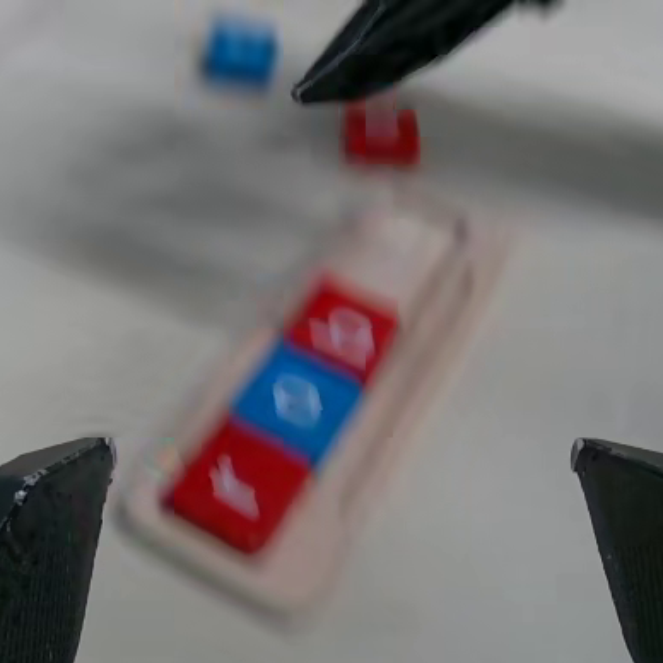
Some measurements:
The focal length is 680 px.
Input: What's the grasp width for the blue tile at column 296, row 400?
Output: 1.3 inches
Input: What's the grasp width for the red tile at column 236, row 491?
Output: 1.2 inches
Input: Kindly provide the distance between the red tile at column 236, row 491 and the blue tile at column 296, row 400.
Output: 1.4 inches
